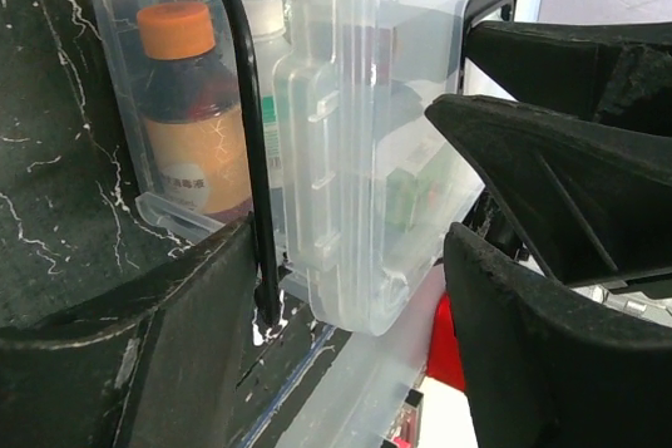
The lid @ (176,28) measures 2.8 centimetres across.
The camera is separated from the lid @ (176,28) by 18.4 centimetres.
